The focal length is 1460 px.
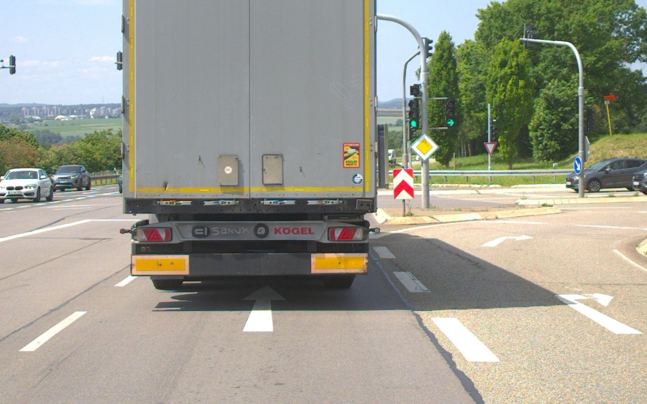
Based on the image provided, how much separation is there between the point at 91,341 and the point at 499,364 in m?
3.53

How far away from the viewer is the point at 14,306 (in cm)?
1530

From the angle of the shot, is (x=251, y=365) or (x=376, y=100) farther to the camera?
(x=376, y=100)

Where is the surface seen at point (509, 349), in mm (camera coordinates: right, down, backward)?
(1531, 1211, -12057)

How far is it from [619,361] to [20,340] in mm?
5028

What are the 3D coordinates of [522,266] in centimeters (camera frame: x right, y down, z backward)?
(290, 94, -2131)

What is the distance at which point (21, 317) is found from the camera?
46.6ft

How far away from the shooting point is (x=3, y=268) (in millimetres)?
20590

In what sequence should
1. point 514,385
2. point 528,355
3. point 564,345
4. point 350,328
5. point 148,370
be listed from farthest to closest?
1. point 350,328
2. point 564,345
3. point 528,355
4. point 148,370
5. point 514,385

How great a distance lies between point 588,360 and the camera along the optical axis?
11.5 metres

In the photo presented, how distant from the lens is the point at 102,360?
11.3m

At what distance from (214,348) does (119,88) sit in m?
3.28

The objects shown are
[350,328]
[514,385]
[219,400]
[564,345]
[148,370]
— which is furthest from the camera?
[350,328]

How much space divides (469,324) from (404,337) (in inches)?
27.9

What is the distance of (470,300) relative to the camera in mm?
16381

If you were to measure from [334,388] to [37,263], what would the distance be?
12403 mm

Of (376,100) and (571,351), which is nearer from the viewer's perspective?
(571,351)

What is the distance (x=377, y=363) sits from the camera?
36.7 ft

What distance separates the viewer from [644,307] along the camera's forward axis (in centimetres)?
1564

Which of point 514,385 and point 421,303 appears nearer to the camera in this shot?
point 514,385

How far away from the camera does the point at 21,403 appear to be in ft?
30.4

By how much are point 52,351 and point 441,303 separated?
17.5ft

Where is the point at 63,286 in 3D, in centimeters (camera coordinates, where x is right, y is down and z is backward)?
(-315, 103, -1769)
